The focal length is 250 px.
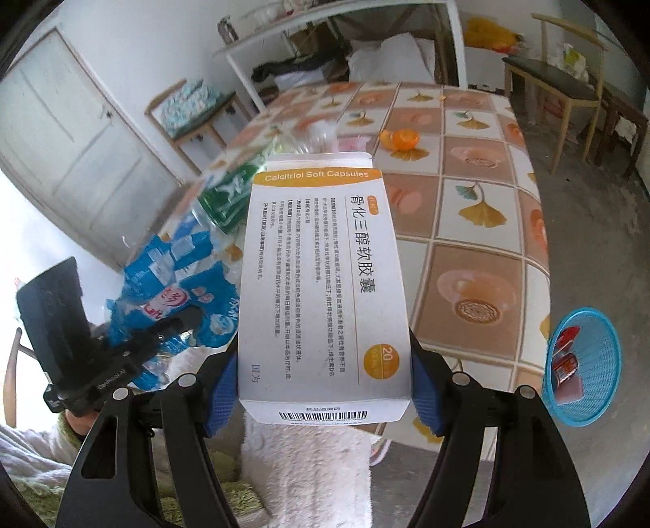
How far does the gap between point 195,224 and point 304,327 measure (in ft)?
0.977

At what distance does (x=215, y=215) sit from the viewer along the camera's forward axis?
0.284m

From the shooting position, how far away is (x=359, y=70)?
3.425 feet

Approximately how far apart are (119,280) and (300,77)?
5.337 feet

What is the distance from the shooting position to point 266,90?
159.3 cm

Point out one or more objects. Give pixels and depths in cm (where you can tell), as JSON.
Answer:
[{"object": "medicine box", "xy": [320, 284], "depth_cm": 10.6}, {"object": "blue basket", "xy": [585, 365]}]

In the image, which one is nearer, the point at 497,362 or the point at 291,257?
the point at 291,257

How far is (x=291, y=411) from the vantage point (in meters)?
0.091

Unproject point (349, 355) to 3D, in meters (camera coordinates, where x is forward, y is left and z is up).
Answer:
(0.094, -0.011, -0.034)

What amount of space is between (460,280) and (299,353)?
0.542 ft

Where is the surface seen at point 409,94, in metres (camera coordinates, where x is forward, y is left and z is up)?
(0.394, -0.177, 0.354)

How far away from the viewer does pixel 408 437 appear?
14.8 cm

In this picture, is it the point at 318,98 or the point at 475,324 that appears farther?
the point at 318,98

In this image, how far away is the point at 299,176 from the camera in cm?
13.0

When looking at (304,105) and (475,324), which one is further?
(304,105)

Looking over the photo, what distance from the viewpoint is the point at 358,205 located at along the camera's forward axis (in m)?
0.122

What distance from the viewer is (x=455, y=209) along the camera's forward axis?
0.232 meters

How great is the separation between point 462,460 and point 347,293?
0.077 metres
